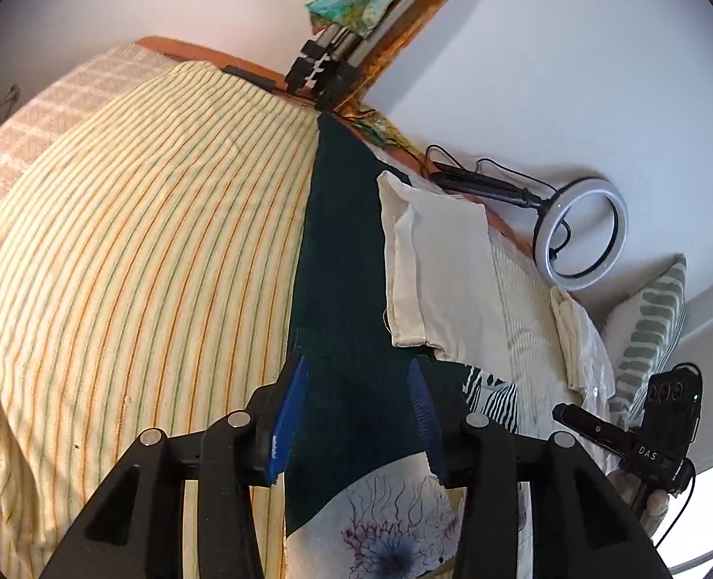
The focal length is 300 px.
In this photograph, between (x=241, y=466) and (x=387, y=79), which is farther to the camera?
(x=387, y=79)

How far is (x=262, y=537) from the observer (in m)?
0.110

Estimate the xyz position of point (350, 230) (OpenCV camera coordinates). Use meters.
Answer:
(-0.005, -0.047, 0.241)

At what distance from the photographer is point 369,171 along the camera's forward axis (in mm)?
293

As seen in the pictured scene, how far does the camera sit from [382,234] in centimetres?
26.4

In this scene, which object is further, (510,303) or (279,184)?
(510,303)

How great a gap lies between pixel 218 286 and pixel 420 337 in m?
0.140

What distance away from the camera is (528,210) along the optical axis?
483mm

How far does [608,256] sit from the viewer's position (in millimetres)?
489

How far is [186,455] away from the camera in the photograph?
64mm

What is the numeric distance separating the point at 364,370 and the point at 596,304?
0.953 meters

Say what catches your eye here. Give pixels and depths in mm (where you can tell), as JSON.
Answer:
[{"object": "dark green patchwork cloth", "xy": [345, 280], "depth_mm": 215}, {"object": "floral panel", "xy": [380, 540], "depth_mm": 134}, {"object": "striped bedsheet", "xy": [134, 270], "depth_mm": 138}, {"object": "folded cream cloth", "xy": [434, 270], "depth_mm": 284}, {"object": "patterned pillow", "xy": [650, 329]}, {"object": "ring light", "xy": [581, 231]}]

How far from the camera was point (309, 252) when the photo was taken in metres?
0.207

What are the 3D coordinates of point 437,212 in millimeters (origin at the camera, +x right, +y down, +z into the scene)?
(94, -89, 334)

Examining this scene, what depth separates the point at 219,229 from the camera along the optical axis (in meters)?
0.181

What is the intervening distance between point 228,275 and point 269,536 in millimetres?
152

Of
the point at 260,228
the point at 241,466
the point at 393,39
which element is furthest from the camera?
the point at 393,39

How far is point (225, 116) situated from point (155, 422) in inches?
9.97
